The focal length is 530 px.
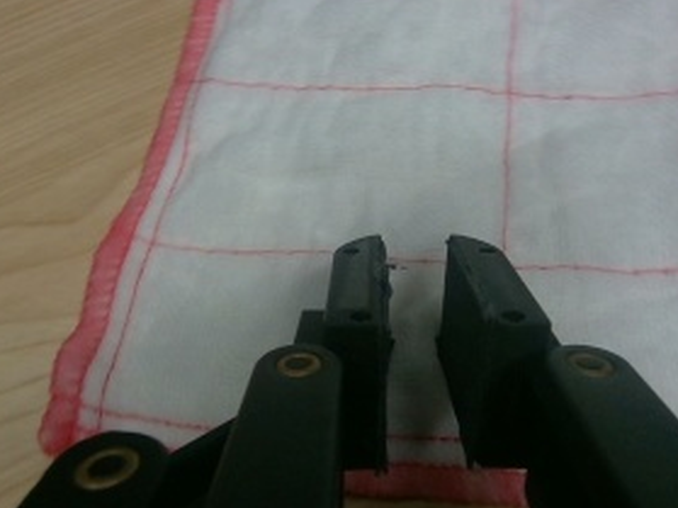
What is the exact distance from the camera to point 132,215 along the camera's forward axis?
0.13m

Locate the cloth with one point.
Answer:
[579,156]

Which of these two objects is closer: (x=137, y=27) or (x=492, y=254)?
(x=492, y=254)

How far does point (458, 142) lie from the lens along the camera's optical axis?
0.425 feet

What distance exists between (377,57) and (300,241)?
5.7cm

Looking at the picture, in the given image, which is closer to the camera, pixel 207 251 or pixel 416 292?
pixel 416 292

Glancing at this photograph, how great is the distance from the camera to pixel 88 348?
121 millimetres

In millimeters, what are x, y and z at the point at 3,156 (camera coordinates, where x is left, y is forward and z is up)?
(90, 146, 26)

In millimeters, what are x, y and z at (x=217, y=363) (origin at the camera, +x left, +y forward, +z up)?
(26, 115, -24)

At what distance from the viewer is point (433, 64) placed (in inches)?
5.52

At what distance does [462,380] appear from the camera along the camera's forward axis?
0.266 feet

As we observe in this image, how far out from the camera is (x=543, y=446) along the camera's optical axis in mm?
66

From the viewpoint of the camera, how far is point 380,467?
3.02 inches

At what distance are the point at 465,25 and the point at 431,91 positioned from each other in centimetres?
2.4

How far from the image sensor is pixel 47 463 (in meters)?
0.11

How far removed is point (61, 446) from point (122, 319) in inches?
1.13

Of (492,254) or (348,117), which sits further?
(348,117)

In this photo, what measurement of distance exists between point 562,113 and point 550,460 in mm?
94
